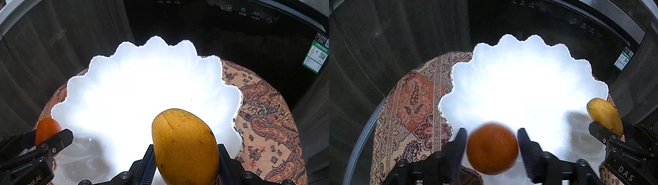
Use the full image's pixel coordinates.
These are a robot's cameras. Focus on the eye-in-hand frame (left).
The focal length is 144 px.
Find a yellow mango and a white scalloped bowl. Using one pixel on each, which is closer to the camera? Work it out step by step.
Yellow mango: at (185, 152), depth ≈ 9.1 cm
White scalloped bowl: at (128, 79), depth ≈ 24.3 cm
Comparison: 9.1 < 24.3
Answer: yellow mango
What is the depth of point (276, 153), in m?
0.174
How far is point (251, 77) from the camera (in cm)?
25.9
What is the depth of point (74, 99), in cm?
19.9
